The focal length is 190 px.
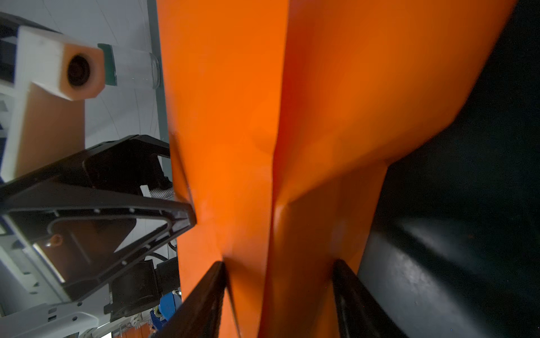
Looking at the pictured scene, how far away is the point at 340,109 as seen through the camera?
0.154 ft

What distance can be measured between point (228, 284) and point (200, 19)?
10.2 cm

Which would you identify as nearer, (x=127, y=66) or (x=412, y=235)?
(x=412, y=235)

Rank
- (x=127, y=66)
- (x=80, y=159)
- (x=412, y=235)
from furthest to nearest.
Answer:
1. (x=127, y=66)
2. (x=80, y=159)
3. (x=412, y=235)

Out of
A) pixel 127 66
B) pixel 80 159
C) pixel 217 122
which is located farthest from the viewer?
pixel 127 66

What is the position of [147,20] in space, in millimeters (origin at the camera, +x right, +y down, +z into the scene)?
(-370, -376, 534)

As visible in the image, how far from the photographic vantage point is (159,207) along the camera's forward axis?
11.1 centimetres

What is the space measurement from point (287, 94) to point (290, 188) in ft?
0.07

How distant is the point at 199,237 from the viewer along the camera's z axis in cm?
11.7

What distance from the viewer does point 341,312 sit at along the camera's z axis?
0.261 ft

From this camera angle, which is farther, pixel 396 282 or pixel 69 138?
pixel 69 138

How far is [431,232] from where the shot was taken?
9.0 cm

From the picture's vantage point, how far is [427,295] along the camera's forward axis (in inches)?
3.68

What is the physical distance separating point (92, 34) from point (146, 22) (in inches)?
5.17

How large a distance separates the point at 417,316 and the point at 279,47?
13.4 centimetres

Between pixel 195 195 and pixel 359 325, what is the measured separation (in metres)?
0.10

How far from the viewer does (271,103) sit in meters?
0.05

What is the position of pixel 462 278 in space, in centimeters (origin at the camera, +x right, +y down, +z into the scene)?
(8.1, 4.8, 8.3)

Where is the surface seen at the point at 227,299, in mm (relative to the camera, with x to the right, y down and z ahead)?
(-24, 60, 89)

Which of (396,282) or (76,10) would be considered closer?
(396,282)

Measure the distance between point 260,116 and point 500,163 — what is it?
0.302 feet

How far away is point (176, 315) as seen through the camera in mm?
61

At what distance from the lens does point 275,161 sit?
0.05 metres
